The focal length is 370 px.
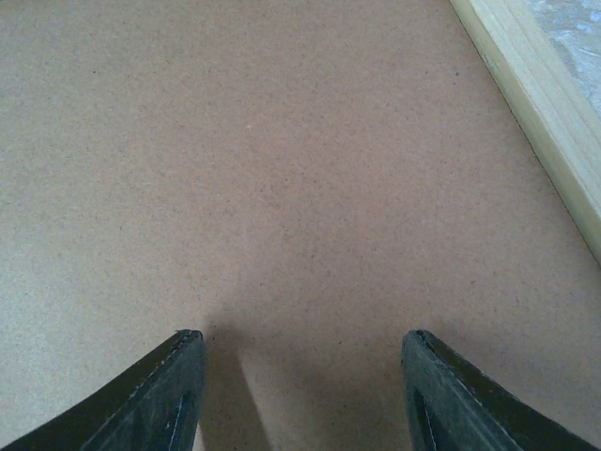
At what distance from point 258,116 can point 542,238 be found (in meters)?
0.09

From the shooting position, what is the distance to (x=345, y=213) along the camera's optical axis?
111mm

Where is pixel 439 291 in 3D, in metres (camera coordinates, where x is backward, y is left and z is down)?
(-0.105, -0.040, 0.020)

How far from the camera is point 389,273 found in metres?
0.11

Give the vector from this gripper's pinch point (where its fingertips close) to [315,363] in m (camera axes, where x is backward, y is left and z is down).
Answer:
(-0.006, -0.004, 0.005)

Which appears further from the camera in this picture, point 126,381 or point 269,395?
point 269,395

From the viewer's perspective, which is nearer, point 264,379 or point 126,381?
point 126,381

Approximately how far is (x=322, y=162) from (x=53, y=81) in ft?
0.31

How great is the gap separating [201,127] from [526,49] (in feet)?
0.33

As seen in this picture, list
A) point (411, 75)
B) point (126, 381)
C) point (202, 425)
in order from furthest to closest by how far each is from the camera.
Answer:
point (411, 75), point (202, 425), point (126, 381)

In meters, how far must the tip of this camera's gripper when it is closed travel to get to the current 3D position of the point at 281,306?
0.01

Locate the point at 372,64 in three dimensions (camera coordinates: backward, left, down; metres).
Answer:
(-0.121, -0.024, -0.053)

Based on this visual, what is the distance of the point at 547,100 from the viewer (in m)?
0.10

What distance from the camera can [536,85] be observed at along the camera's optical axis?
0.10 metres

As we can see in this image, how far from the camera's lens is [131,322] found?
10.6 centimetres

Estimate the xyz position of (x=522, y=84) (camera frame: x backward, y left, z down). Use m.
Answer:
(-0.106, -0.064, -0.040)

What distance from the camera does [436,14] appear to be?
0.12 m

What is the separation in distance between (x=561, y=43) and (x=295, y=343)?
0.13 meters

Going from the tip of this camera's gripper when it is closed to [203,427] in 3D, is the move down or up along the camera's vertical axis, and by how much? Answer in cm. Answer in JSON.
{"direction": "down", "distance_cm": 2.2}

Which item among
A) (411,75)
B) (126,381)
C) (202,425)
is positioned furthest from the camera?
(411,75)

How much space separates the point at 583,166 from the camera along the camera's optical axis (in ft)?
0.33

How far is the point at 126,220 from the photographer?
0.11m

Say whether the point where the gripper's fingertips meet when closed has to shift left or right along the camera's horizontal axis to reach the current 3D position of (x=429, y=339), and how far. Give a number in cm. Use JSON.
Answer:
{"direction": "right", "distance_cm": 2.9}

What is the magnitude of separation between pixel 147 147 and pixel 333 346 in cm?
8.4

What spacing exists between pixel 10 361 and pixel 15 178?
0.183 feet

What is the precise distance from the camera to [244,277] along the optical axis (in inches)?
4.23
